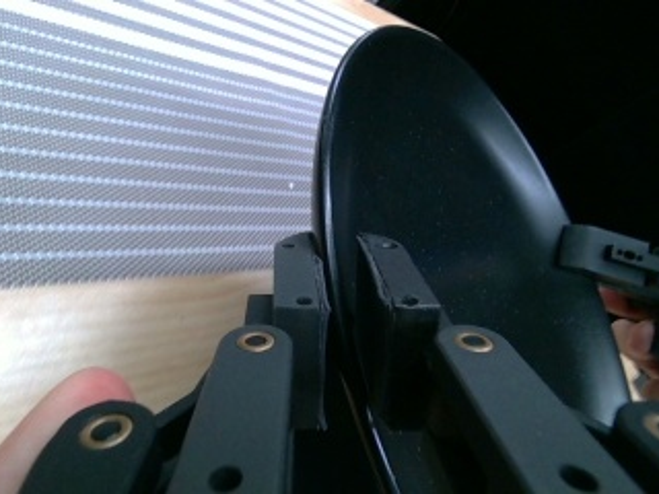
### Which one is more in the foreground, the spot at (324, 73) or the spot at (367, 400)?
the spot at (367, 400)

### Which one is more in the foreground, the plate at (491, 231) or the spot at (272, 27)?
the plate at (491, 231)

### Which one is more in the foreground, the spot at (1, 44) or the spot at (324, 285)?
the spot at (324, 285)

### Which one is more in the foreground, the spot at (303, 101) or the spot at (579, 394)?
the spot at (579, 394)

